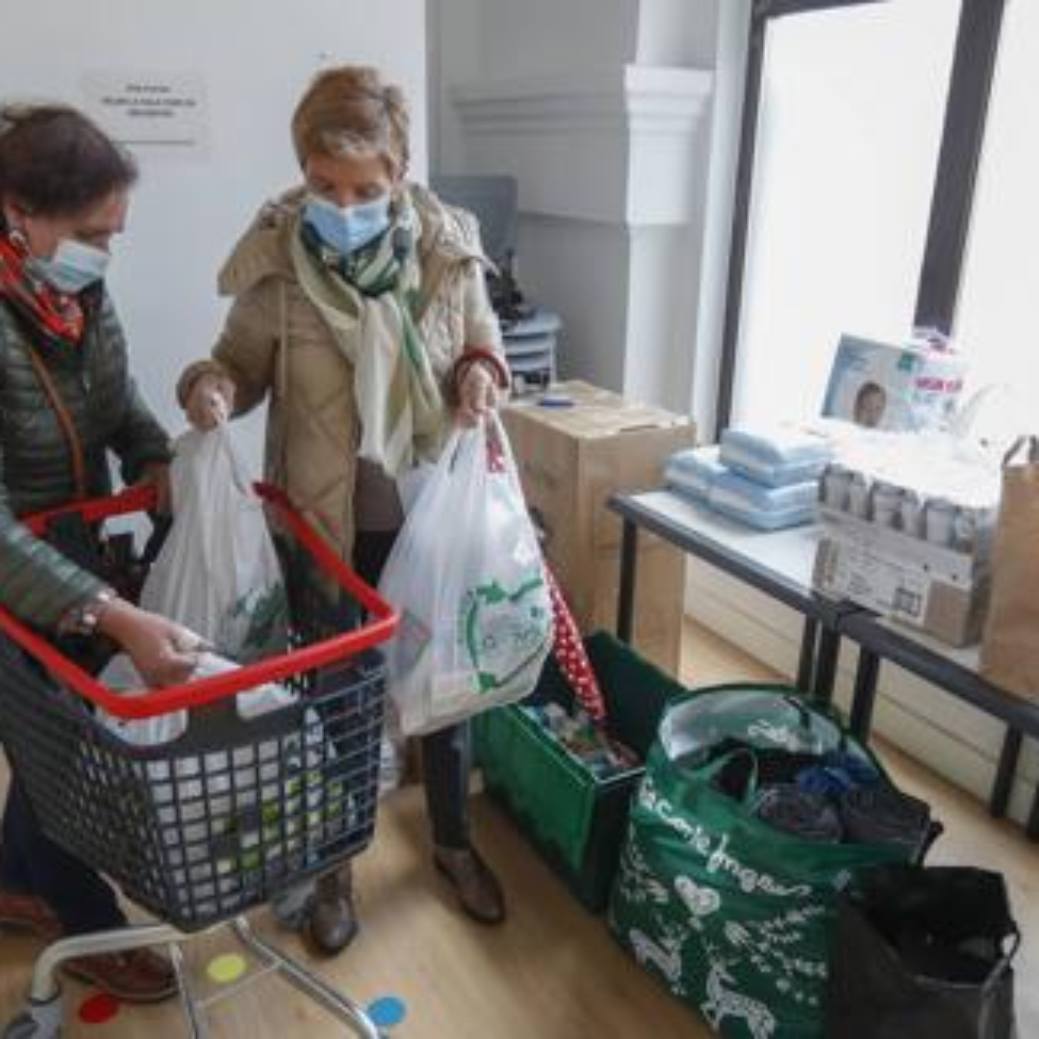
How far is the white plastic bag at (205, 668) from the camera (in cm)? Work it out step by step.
Endpoints: (99, 712), (296, 697)
Actual size ~ 23.6 cm
Apparent size = sqrt((296 - 99)**2 + (712 - 697)**2) = 198 px
Focal length ~ 1040 px
Distance = focal length * actual size / apparent size = 1040 * 23.6 / 198 = 124.0 cm
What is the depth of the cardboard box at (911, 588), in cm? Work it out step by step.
Endpoints: (815, 557), (984, 604)
Actual size ~ 26.1 cm
Apparent size = sqrt((984 - 815)**2 + (604 - 557)**2) = 175 px
Distance = focal length * actual size / apparent size = 1040 * 26.1 / 175 = 155.1 cm
